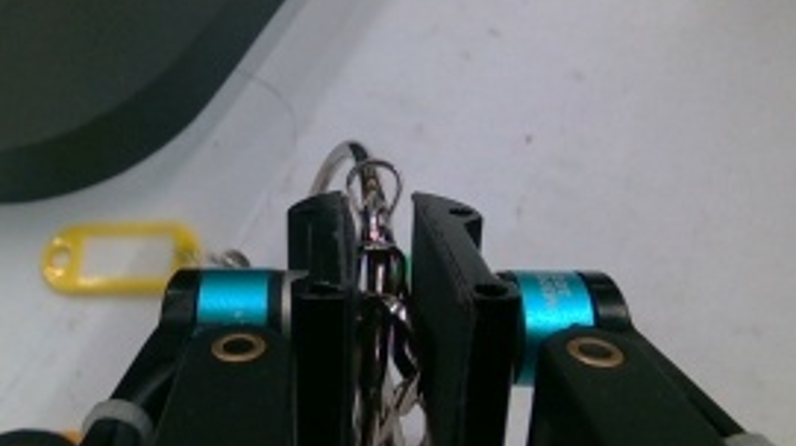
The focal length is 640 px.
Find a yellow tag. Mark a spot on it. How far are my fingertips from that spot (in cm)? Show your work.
Where the fingertips would meet: at (371, 259), depth ≈ 11.4 cm
Yellow tag: at (63, 259), depth ≈ 19.3 cm
Ahead = object depth − fingertip depth = 19.3 − 11.4 = 7.9 cm
Right of the fingertips ≈ -8.7 cm
Down from the fingertips ≈ 0.5 cm
Total distance = √(ahead² + right² + down²) = √(7.9² + (-8.7)² + 0.5²) = 11.8 cm
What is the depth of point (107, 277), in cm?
19.0
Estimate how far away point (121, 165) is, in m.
0.203
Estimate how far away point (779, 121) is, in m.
0.207
